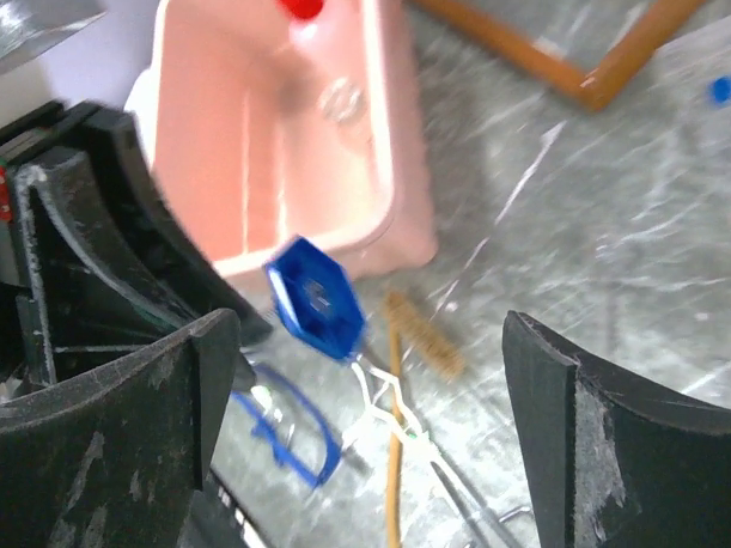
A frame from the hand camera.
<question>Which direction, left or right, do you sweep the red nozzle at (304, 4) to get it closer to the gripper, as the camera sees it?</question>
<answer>right</answer>
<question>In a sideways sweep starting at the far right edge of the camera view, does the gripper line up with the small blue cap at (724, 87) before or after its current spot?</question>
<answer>before</answer>
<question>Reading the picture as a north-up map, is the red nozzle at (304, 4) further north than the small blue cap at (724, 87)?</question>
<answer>yes</answer>
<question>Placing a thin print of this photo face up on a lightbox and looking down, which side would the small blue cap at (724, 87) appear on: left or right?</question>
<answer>right</answer>
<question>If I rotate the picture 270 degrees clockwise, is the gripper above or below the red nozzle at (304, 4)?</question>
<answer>above</answer>
